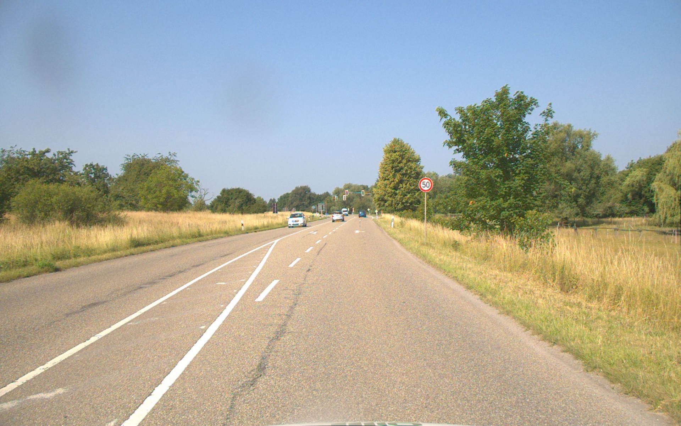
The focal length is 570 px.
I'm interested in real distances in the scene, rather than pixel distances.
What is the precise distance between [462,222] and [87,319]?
1784 cm

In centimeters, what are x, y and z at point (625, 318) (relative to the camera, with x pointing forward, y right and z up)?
(852, 416, -155)

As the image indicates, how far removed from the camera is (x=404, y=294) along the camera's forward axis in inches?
424

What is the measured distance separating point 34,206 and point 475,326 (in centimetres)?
4900

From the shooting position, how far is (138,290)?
37.1 ft

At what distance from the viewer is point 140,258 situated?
1925cm

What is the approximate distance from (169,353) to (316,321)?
95.3 inches

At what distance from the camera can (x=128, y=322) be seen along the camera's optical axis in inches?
314

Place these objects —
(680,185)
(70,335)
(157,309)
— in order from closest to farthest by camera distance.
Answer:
1. (70,335)
2. (157,309)
3. (680,185)

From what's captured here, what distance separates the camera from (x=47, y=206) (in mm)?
47637

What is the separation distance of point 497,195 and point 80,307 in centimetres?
1684

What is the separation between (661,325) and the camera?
8252 millimetres

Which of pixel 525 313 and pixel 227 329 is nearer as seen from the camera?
pixel 227 329

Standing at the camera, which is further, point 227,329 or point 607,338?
point 227,329

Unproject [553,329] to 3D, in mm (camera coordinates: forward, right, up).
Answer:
(7094, 2573, -1415)

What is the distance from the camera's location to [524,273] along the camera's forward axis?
14418 millimetres

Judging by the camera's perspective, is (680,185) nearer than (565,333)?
No

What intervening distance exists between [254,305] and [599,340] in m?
5.32

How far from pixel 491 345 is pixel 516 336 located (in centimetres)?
70

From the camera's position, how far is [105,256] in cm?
1903

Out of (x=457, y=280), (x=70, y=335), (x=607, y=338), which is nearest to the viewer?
(x=607, y=338)

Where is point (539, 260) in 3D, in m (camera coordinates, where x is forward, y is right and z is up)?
(14.14, 4.78, -1.19)

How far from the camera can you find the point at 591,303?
10298mm
